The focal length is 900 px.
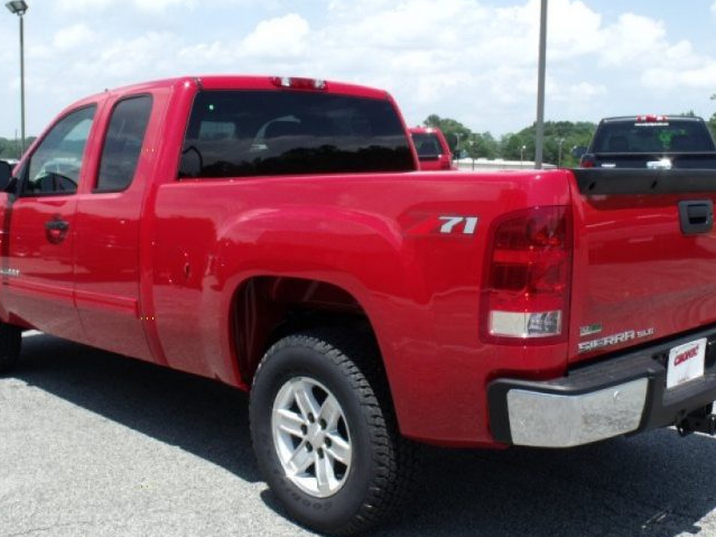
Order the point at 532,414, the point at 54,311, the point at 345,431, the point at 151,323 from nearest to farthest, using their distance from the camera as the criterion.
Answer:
the point at 532,414 < the point at 345,431 < the point at 151,323 < the point at 54,311

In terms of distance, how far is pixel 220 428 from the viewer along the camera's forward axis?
5006mm

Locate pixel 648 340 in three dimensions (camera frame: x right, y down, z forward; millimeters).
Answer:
(1096, 271, 3380)

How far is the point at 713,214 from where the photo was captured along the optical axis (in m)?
3.58

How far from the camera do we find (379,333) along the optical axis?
3240 mm

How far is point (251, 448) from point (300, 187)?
172 centimetres

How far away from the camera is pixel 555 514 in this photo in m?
3.75

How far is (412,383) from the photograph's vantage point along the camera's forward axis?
10.4 feet

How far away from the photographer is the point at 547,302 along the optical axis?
2.91m

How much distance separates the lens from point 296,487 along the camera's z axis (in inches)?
144

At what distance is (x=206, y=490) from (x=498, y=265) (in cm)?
189

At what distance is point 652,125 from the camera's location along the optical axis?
46.1 feet

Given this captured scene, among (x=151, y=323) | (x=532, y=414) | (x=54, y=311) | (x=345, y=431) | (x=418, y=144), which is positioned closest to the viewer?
(x=532, y=414)

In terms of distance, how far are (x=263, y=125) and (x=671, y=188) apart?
225 centimetres

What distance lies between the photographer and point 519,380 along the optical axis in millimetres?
2927

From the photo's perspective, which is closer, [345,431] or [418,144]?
[345,431]

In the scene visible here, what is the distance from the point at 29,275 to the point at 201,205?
6.26 ft

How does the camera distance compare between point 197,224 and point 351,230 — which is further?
point 197,224

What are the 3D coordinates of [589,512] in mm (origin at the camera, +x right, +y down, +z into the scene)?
(970, 1022, 3751)

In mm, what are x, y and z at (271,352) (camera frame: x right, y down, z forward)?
(-356, 346, 3701)

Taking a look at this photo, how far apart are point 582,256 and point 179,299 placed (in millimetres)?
1962

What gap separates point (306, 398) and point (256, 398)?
28 centimetres

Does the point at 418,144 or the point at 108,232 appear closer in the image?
the point at 108,232
